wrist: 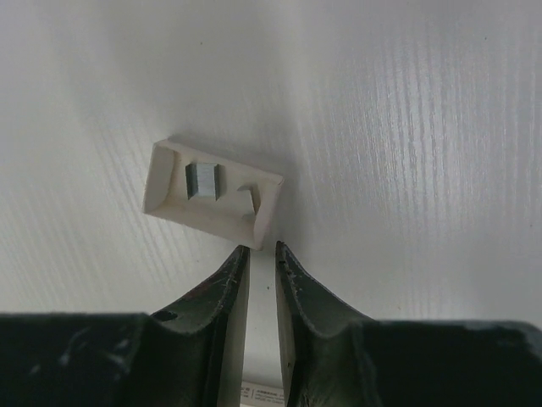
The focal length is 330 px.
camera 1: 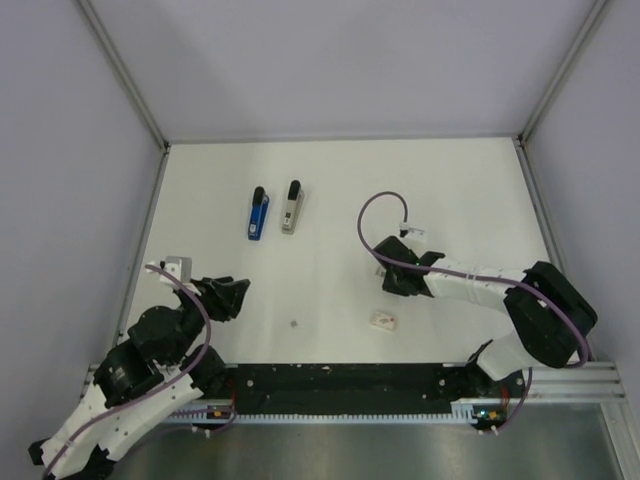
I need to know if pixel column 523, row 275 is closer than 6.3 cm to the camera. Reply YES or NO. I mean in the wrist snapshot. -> NO.
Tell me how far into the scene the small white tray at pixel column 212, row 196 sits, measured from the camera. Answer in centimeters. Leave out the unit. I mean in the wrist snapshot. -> 14.3
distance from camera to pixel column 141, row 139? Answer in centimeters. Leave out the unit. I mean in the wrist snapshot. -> 14.0
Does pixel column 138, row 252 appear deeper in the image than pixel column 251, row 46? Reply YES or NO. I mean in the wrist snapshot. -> YES.
